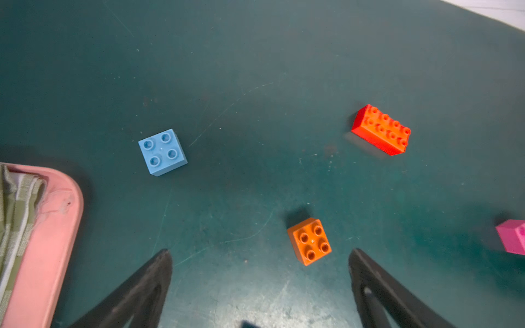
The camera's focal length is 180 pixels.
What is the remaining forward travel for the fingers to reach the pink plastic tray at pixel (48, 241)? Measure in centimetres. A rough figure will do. The pink plastic tray at pixel (48, 241): 5 centimetres.
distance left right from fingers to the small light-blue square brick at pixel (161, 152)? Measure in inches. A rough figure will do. Roughly 4 inches left.
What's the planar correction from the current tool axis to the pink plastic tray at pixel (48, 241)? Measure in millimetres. It's 181 millimetres left and 41 millimetres down in the gripper's frame.
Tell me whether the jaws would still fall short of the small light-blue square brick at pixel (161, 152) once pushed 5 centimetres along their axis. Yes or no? Yes.
